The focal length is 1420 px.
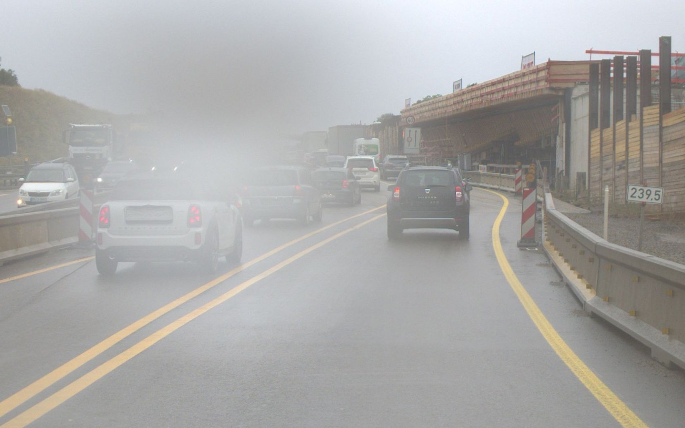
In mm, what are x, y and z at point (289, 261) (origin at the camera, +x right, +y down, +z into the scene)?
(-879, 799, 23871)

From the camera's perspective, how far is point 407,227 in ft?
99.6

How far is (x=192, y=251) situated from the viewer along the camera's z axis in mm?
20610

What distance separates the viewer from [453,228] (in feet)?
102

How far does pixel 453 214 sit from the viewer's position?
29.3 metres

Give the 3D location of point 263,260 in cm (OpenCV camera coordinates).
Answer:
(-136, 80, 2452)

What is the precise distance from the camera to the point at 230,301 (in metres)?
17.2

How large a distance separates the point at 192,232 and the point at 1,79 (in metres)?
3.47

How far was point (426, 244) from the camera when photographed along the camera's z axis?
2916 centimetres

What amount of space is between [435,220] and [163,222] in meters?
10.6

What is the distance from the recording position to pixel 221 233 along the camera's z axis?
2073 cm

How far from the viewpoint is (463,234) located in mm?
29143

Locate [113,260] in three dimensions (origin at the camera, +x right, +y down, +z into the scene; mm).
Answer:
(-3304, 669, 20540)

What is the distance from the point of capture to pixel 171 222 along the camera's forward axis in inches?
812
